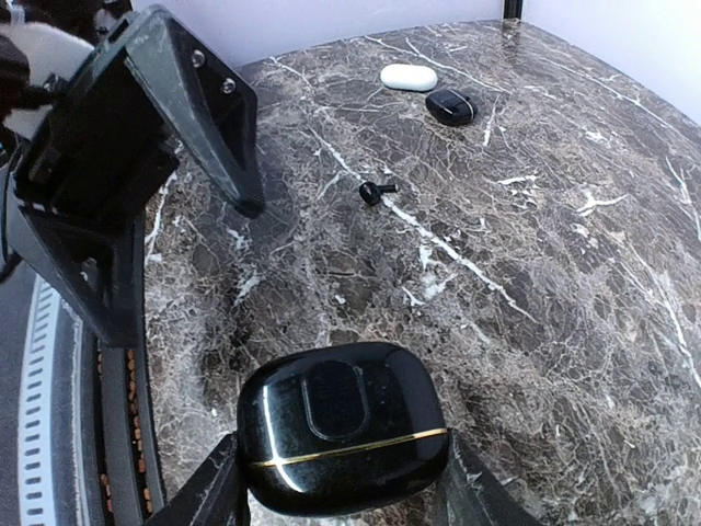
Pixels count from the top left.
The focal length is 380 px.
Which is nearest the camera out of the black oval pebble at x=450, y=106 and the tiny black stemmed earbud at x=378, y=193?
=> tiny black stemmed earbud
Which one is more distant from the lens: the glossy black rounded charging case at x=342, y=438 or the dark marble tabletop at x=570, y=252?
=> dark marble tabletop
How far does the white oval pebble at x=409, y=77 lie from the point of view of this shot, in millimetres? Roughly is fine. Digits only.
=> 391
In terms of depth, which comes first from the camera: pixel x=76, y=170 or pixel x=659, y=250?
=> pixel x=76, y=170
